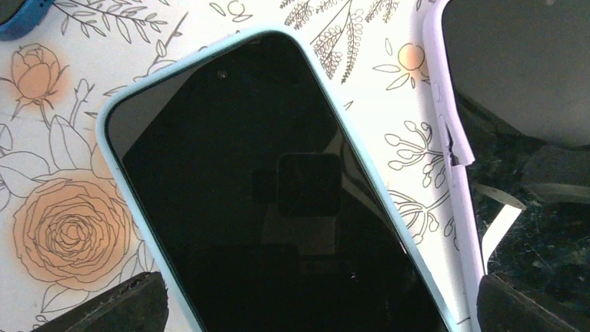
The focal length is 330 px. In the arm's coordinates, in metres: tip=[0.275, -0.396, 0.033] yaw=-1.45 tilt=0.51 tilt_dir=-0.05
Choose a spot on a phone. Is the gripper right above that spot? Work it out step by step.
Phone: at (294, 269)
Going straight down, the gripper lands at: (318, 276)
Offset right in the image: about -0.009 m
Offset up in the image: about 0.002 m
Image right, in the arm's axes = (cos(yaw), sin(yaw)) = (cos(-1.45), sin(-1.45)) = (0.121, -0.993)
Image up, in the arm's axes = (-sin(yaw), cos(yaw)) = (0.993, 0.121)
Move = offset right * image right + offset up * image up = -0.009 * (0.121, -0.993) + 0.002 * (0.993, 0.121) = (0.001, 0.009) m
New position = tip + move = (0.275, -0.396) + (0.001, 0.009) = (0.276, -0.387) m
Distance to move = sqrt(0.001^2 + 0.009^2) = 0.009 m
Lined up (within 0.02 m)? 0.009 < 0.02, so yes
